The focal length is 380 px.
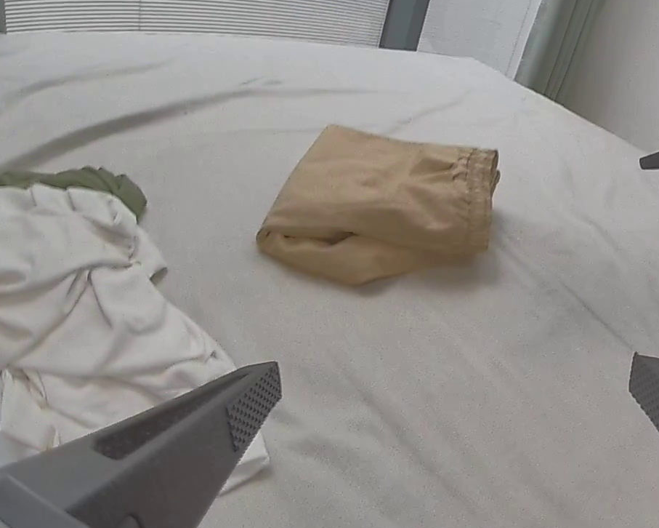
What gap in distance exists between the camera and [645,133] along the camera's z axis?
4.404 feet

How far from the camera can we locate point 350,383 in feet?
0.940

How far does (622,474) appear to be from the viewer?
0.723 ft

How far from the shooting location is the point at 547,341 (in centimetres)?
32.0

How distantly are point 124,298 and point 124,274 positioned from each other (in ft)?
0.084

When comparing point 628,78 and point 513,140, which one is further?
point 628,78

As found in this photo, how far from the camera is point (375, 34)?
131.6 centimetres

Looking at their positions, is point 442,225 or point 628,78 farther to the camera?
point 628,78

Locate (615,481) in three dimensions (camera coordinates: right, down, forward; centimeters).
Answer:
(19.5, 17.9, 21.7)

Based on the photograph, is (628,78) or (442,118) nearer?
(442,118)

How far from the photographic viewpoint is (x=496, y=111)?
825 millimetres

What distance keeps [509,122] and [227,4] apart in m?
0.957

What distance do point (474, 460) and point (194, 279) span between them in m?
0.263

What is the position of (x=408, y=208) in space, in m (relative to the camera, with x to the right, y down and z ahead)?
(0.076, -0.054, 0.363)

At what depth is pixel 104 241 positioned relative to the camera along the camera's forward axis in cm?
29.9

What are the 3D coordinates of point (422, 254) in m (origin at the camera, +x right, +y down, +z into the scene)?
(0.093, -0.008, 0.377)

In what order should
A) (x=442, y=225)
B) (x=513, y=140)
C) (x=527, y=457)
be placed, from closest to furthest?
(x=527, y=457), (x=442, y=225), (x=513, y=140)

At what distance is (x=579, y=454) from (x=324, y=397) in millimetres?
197

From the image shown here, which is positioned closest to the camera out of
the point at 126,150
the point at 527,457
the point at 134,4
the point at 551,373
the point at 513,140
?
the point at 527,457

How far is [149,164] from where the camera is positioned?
17.58 inches

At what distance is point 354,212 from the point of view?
35.7cm

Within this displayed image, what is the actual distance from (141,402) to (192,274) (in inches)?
5.05

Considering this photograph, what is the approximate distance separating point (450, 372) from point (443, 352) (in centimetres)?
1.9
